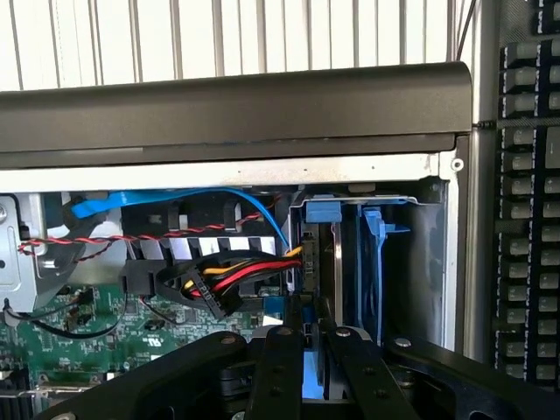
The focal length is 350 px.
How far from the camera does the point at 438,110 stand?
0.444 feet

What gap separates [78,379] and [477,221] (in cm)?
41.8

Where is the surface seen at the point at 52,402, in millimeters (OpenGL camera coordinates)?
(-233, -195, -350)

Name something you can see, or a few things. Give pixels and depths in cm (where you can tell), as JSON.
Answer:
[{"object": "light-blue data cable", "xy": [156, 197]}, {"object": "disk", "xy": [372, 262], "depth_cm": 19.6}]

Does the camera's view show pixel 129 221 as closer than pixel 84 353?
Yes

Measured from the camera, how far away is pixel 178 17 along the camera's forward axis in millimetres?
317

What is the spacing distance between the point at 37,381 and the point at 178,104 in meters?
0.366

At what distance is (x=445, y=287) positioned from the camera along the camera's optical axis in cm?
15.0

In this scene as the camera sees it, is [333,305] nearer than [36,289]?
Yes

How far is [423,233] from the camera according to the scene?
0.183 m

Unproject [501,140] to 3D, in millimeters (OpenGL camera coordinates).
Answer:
(179, 59, -274)

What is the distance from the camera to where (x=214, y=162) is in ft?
0.492

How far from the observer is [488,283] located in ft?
0.989

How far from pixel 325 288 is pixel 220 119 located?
94 millimetres

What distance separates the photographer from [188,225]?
222 mm

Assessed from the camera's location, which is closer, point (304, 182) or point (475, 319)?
point (304, 182)

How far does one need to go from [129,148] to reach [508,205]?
27.6cm

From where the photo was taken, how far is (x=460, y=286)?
5.86 inches
